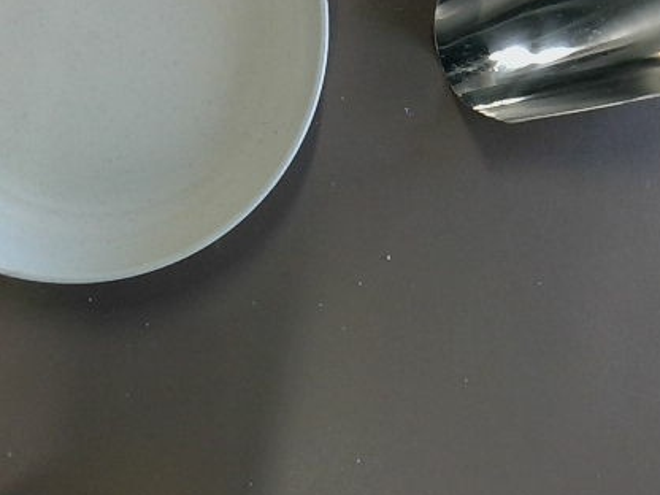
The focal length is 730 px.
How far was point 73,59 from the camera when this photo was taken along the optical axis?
317 millimetres

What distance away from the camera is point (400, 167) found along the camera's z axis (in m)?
0.312

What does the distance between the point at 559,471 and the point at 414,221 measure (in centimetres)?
12.4

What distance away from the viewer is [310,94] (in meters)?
0.306

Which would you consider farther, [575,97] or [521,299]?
[521,299]

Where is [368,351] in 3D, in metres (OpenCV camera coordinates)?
(0.017, 0.044, 0.315)

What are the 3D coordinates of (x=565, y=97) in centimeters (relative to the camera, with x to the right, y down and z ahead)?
(9.5, -6.1, 28.9)

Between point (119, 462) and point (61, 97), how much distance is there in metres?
0.157

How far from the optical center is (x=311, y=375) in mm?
317

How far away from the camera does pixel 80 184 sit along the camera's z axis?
0.318 meters

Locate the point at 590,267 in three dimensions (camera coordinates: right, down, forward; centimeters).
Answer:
(11.2, 0.9, 30.9)

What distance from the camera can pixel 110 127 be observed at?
1.043ft

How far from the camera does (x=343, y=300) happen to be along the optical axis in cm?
31.5

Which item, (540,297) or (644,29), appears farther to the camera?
(540,297)

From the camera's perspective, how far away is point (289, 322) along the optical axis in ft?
1.038

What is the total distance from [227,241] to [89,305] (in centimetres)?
6.4

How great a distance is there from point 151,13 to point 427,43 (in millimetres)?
118

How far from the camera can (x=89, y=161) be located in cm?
31.8

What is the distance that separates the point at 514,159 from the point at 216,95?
130 mm

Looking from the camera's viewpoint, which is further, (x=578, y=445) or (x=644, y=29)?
(x=578, y=445)

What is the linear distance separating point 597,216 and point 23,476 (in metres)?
0.268
